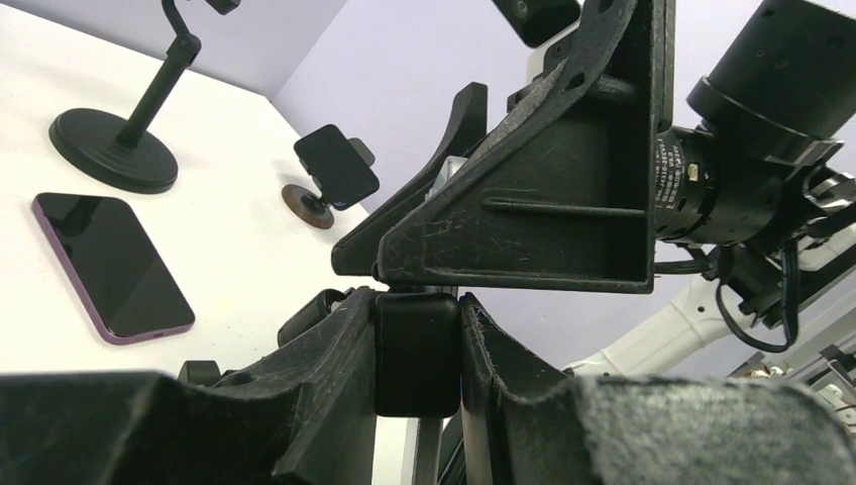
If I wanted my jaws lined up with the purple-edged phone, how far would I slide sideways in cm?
left 24.0cm
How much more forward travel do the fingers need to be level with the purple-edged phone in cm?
around 10.9cm
